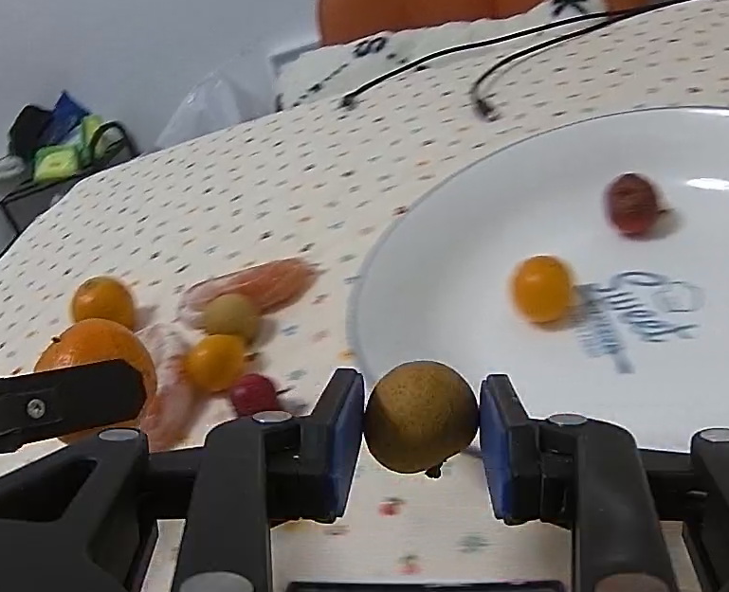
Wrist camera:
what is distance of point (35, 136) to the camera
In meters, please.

1.881 meters

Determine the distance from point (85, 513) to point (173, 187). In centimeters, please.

51.8 centimeters

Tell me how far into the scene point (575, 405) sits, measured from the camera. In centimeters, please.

22.6 centimeters

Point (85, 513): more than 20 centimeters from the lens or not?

No

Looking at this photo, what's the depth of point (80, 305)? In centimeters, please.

37.0 centimeters

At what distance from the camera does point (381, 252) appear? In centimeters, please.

28.5 centimeters

